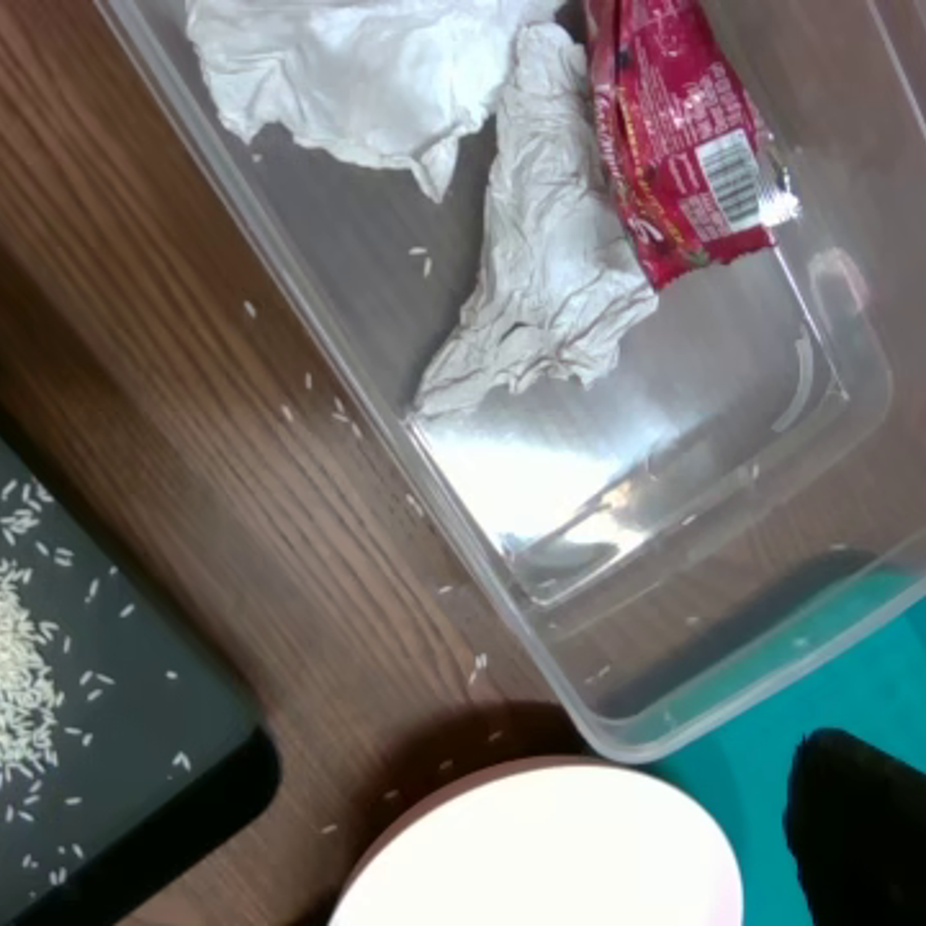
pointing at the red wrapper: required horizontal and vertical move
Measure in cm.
9.8 cm right and 5.1 cm up
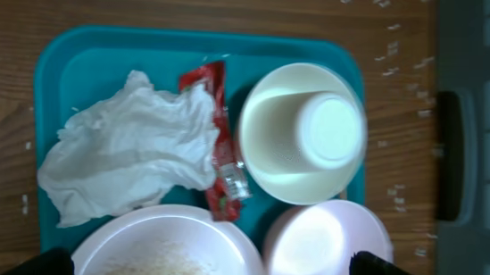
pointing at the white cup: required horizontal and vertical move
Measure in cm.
6.8 cm right and 0.0 cm up
